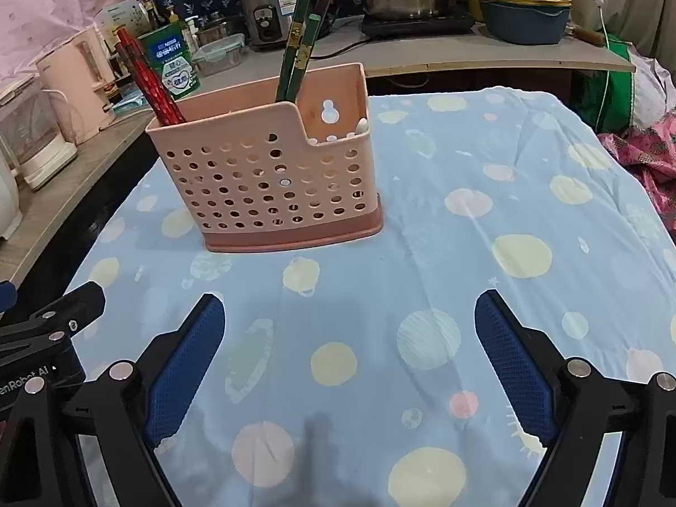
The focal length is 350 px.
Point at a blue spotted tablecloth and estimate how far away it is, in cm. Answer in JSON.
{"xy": [461, 232], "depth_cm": 30.5}
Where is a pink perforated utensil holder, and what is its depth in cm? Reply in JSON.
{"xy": [265, 170], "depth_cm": 27.3}
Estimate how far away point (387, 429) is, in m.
0.188
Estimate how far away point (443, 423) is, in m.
0.184
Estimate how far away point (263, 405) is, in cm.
21.1
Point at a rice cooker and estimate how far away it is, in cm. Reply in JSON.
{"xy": [282, 2], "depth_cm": 80.9}
